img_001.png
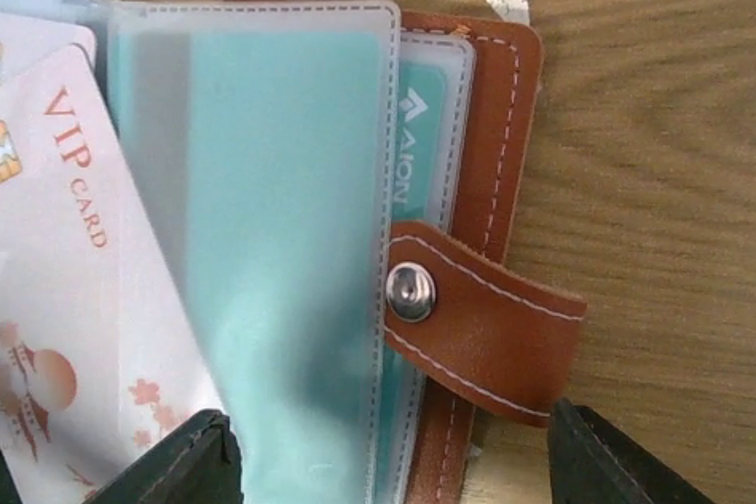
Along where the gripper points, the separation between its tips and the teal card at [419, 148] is 20 mm.
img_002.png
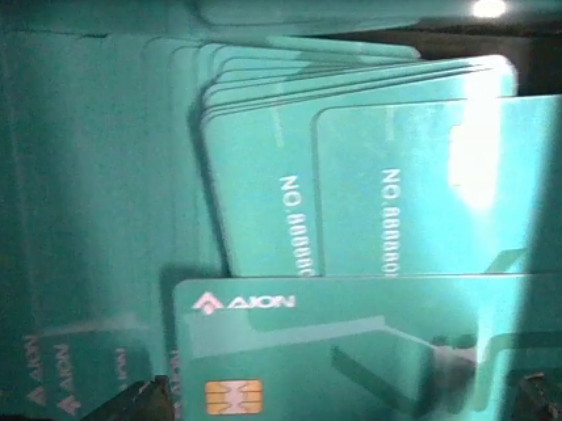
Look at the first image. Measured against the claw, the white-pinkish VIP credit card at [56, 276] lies left.
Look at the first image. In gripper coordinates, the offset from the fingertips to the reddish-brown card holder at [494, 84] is 16 mm to the right, 49 mm up and 27 mm forward.
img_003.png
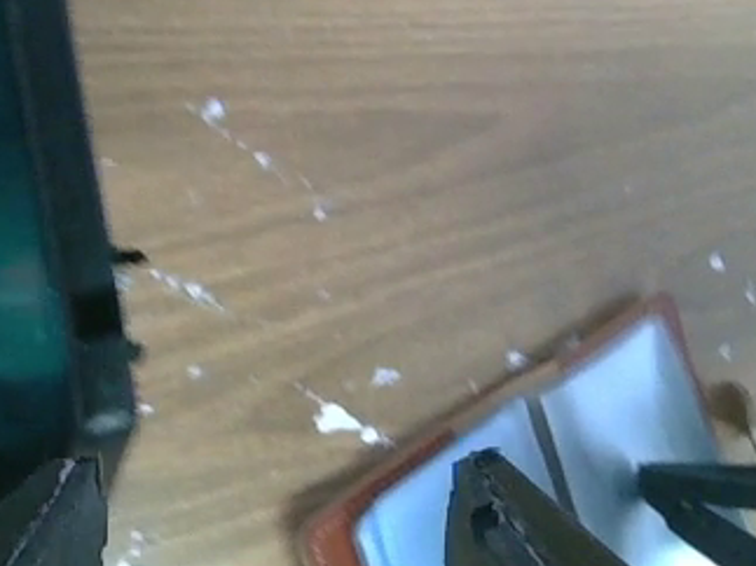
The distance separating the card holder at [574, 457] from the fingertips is 204 mm.
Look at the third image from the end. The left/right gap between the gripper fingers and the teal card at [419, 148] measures 4 mm to the right.
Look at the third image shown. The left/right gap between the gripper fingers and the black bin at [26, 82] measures 35 mm to the left.
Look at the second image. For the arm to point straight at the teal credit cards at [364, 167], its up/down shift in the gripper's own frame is 42 mm up.
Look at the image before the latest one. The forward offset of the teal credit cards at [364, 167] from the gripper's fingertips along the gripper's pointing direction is 15 mm.
